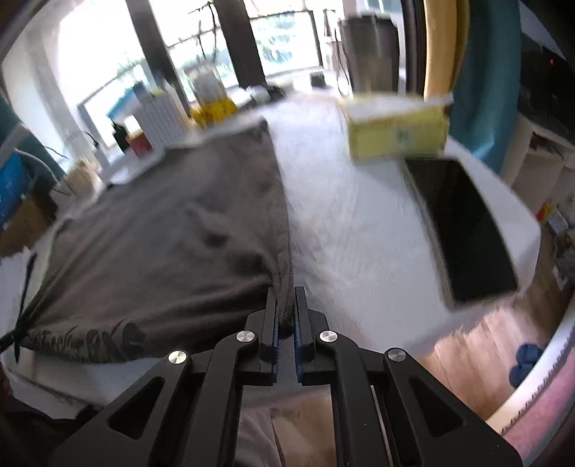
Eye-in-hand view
Input: What is the distance between the camera and the spot at (212, 233)?
[a] 311 millimeters
[b] 192 millimeters
Output: [b]
Input: Depth-wise, how much farther is the spot at (192, 175) than the spot at (205, 227)?
[a] 147 millimeters
[b] 72 millimeters
[c] 302 millimeters
Output: [b]
Input: Which object lies further away from the lens, the spot at (323, 183) or the spot at (177, 259)?
[a] the spot at (177, 259)
[b] the spot at (323, 183)
Output: [b]
Input: Pick the farther one: the spot at (322, 208) or the spot at (183, 326).
[a] the spot at (183, 326)
[b] the spot at (322, 208)
Output: [b]
